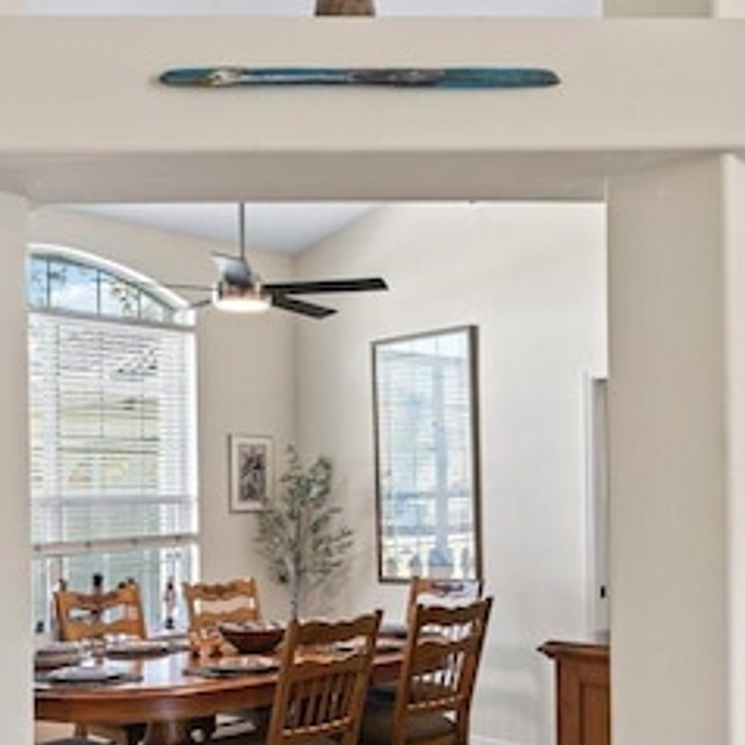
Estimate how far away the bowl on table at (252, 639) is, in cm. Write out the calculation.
Opposite edges: (219, 631), (286, 632)
Physical size ~ 28.1 cm
Apparent size = sqrt((286 - 219)**2 + (632 - 631)**2) = 67 px
Focal length ~ 1060 px
Distance = focal length * physical size / apparent size = 1060 * 28.1 / 67 = 444.6 cm
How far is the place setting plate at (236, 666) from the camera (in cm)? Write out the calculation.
Opposite edges: (193, 668), (277, 664)
Physical size ~ 32.3 cm
Apparent size = sqrt((277 - 193)**2 + (668 - 664)**2) = 84 px
Distance = focal length * physical size / apparent size = 1060 * 32.3 / 84 = 407.6 cm
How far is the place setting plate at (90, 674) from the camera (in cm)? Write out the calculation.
Opposite edges: (44, 678), (136, 678)
Physical size ~ 33.4 cm
Apparent size = 136 - 44 = 92 px
Distance = focal length * physical size / apparent size = 1060 * 33.4 / 92 = 384.8 cm
